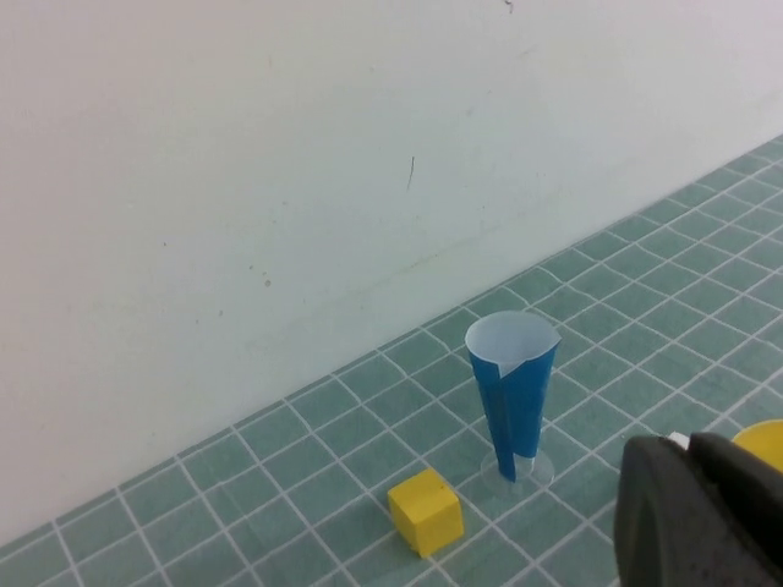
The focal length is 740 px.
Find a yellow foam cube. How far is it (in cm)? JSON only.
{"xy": [422, 504], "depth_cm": 49.6}
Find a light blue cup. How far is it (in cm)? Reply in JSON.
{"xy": [512, 345], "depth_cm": 49.3}
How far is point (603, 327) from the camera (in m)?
0.698
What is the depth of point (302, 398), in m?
0.664
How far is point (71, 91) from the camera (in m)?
0.461
